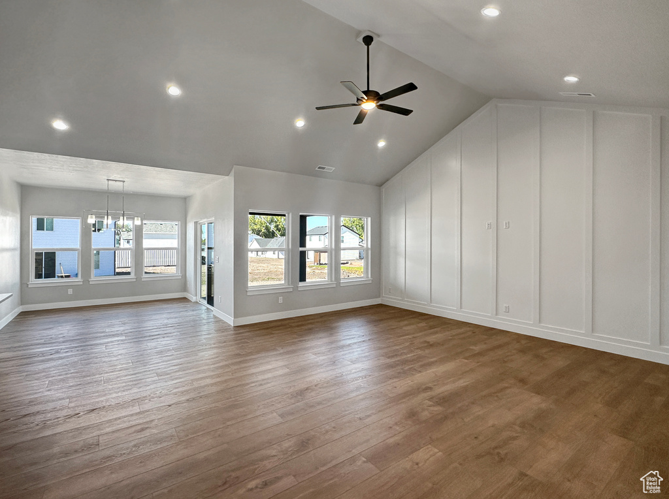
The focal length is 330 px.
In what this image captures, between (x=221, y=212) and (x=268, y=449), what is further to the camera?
(x=221, y=212)

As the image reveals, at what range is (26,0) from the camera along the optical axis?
9.04ft

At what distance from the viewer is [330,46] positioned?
152 inches

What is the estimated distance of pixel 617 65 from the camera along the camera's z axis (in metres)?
3.13

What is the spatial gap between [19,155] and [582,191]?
798 centimetres

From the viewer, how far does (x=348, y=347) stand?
15.1 feet

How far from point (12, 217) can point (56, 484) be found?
254 inches

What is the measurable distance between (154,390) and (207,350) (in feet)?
4.02

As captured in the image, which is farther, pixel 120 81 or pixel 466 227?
pixel 466 227

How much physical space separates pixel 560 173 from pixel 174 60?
5.31m

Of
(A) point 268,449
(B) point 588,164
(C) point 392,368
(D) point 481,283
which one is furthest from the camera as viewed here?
(D) point 481,283

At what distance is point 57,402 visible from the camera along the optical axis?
3041 mm

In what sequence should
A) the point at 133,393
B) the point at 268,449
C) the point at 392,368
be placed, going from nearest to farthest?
the point at 268,449
the point at 133,393
the point at 392,368

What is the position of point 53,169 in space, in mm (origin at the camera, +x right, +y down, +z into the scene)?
(-4703, -1338, 5523)

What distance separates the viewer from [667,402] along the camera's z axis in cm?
307

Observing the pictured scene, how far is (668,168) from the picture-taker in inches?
158

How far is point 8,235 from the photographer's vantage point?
592cm

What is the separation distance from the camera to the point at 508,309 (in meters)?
5.49

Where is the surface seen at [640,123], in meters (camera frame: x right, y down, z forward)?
(3.87, -1.59, 4.17)

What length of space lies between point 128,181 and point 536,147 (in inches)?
294

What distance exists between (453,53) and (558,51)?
1.13 m

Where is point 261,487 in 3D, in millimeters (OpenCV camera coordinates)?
(-436, 1425, 1977)

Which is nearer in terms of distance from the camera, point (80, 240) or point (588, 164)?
point (588, 164)
